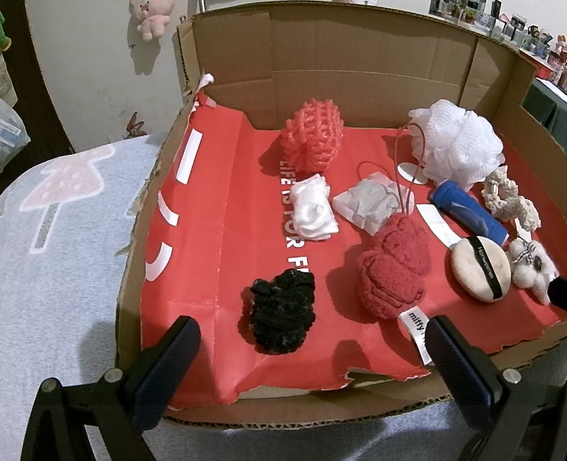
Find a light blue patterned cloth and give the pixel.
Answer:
(43, 242)

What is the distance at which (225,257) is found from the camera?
0.17 meters

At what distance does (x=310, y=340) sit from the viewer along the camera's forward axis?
149mm

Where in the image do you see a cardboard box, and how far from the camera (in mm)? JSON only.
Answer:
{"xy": [356, 46], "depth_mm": 206}

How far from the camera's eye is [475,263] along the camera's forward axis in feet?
0.52

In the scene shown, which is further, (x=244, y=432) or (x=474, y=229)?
(x=474, y=229)

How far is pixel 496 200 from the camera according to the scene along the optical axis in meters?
0.19

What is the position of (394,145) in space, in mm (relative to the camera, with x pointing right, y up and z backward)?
(113, 89, -257)

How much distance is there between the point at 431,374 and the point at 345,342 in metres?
0.05

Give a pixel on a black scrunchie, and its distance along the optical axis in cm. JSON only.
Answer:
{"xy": [282, 309], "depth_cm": 13.2}

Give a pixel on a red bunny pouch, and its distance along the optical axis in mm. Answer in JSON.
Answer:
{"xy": [394, 271], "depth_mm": 137}

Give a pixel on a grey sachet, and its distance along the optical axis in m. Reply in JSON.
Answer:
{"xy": [367, 202], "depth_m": 0.194}

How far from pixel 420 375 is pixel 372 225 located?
10.4 cm

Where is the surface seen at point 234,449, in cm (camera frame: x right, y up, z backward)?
(-3.1, -11.9, -11.3)

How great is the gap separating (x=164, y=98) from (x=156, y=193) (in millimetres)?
1147

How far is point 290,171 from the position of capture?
23.9 centimetres

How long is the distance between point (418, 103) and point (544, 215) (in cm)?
18.5

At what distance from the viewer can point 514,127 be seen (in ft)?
0.72

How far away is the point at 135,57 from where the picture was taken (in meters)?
0.85

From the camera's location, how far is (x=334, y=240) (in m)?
0.19

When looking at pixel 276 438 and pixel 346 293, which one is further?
pixel 346 293

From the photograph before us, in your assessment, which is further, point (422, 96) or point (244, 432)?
point (422, 96)
